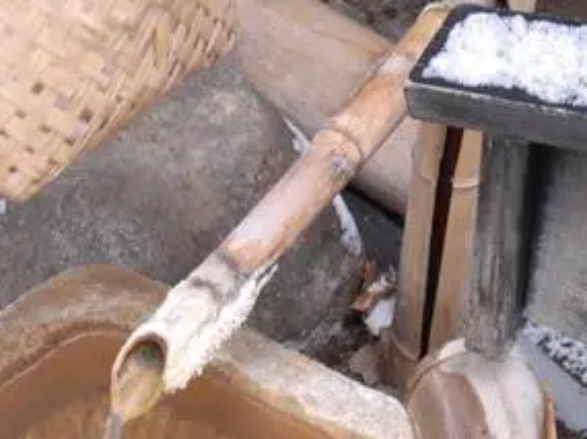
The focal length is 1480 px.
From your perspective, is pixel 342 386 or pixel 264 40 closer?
pixel 342 386

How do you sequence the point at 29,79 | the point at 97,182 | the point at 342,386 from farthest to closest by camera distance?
1. the point at 97,182
2. the point at 342,386
3. the point at 29,79

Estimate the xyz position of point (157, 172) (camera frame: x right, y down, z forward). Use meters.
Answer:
(-0.31, -0.11, 3.41)

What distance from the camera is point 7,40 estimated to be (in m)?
2.05

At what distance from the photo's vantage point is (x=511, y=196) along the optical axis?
6.86 ft

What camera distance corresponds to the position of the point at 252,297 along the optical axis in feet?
7.11

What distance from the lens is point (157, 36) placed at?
2201 millimetres

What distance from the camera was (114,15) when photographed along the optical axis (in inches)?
83.1

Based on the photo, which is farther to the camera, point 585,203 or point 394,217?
point 394,217

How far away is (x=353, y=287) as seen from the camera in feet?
12.1

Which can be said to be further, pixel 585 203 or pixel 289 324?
pixel 289 324

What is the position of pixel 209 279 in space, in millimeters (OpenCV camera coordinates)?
(-120, 85, 2098)

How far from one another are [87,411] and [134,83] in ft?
2.47

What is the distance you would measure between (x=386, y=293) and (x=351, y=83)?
544mm

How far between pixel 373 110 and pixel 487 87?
604mm

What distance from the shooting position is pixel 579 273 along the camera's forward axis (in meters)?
2.18

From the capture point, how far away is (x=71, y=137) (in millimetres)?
2166

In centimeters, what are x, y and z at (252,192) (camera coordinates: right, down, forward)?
(-10, -6, 346)

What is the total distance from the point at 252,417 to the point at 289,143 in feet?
3.71

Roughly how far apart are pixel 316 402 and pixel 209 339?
493mm

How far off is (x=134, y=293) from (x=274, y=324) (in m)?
0.86

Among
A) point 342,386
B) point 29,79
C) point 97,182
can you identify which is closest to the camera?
point 29,79

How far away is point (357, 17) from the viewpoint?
16.7 feet
